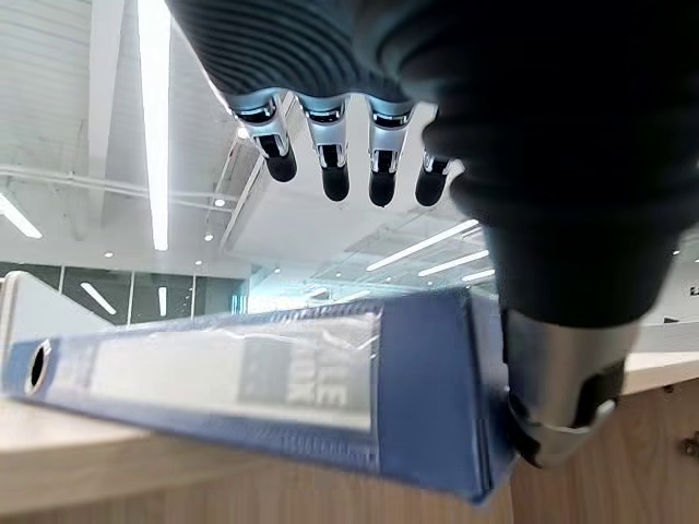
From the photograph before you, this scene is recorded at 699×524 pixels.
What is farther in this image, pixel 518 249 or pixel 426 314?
pixel 426 314

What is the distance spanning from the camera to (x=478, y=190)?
0.060 m

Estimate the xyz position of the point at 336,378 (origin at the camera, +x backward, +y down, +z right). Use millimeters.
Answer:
(-92, 26, -5)

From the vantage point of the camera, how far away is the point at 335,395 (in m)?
0.091

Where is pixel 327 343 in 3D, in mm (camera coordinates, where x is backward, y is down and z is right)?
(-95, 18, -8)

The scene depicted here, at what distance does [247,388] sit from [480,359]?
0.227 ft

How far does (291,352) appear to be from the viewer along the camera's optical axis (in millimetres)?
101

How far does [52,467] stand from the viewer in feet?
0.311

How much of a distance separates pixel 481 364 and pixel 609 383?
0.024 m

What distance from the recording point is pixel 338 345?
3.68 inches

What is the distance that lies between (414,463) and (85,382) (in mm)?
148

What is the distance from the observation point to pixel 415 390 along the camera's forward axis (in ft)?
0.264

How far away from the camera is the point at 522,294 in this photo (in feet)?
0.216

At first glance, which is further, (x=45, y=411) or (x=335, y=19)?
(x=45, y=411)

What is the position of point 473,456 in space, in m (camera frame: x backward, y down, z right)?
(-0.072, 0.037, 0.024)

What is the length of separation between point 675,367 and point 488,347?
29.2 cm

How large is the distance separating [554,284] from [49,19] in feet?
8.168

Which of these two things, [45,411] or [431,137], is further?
[45,411]

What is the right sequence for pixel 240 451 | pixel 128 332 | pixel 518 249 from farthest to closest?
pixel 128 332 > pixel 240 451 > pixel 518 249

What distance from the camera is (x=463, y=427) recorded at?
0.074 meters

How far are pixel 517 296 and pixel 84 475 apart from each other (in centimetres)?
12.6

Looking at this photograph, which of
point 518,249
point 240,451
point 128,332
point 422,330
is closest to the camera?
point 518,249

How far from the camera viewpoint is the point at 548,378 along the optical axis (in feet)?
0.230
